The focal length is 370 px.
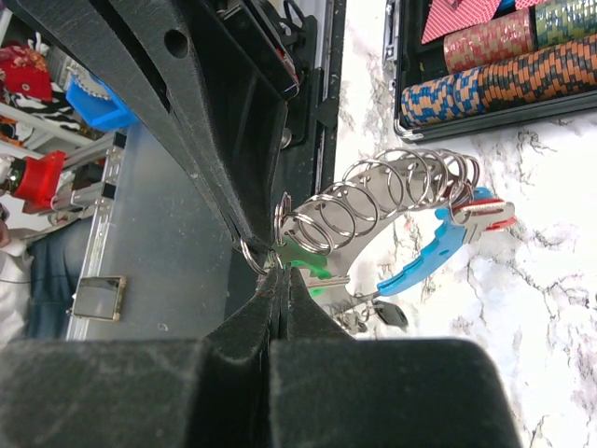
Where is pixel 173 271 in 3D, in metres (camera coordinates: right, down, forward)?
(-0.201, 0.071, 0.574)

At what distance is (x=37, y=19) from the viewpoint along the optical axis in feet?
0.409

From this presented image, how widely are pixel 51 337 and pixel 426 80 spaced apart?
3.260ft

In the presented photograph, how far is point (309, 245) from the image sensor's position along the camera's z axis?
0.167 m

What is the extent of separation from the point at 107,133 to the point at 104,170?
83 millimetres

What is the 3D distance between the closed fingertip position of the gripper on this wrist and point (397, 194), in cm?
7.1

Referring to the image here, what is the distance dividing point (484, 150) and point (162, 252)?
49.4 centimetres

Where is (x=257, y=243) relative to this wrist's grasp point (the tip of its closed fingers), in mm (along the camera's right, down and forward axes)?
(-11, -13, -6)

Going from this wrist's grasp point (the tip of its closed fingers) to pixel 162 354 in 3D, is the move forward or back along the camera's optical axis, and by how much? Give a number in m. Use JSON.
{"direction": "back", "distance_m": 0.116}

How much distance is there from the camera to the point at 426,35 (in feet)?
1.225

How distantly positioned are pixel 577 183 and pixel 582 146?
31 mm

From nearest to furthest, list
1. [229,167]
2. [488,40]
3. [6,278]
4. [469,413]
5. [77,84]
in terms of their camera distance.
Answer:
1. [469,413]
2. [229,167]
3. [488,40]
4. [77,84]
5. [6,278]

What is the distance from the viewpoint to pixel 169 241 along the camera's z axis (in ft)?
1.973

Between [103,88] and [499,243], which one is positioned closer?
[499,243]

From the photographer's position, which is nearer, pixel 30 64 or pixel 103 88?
pixel 103 88

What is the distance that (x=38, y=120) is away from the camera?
1.707 meters

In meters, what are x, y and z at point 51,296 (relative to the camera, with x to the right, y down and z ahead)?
(-0.633, 0.178, 0.919)

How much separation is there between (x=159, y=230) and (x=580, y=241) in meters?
0.577

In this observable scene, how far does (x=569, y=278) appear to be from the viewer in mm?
274

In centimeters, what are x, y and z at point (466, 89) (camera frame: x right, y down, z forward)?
(14.2, -11.7, 31.0)

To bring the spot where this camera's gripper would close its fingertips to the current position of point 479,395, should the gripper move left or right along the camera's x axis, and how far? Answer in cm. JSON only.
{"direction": "right", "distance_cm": 2.1}

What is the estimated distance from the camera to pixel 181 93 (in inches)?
5.19

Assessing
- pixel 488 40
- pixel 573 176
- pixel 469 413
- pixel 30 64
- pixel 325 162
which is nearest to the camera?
pixel 469 413

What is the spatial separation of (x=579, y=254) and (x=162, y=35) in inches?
12.22

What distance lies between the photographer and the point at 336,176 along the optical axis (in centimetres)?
43.0

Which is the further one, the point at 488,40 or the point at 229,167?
the point at 488,40

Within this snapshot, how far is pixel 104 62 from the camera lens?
0.431ft
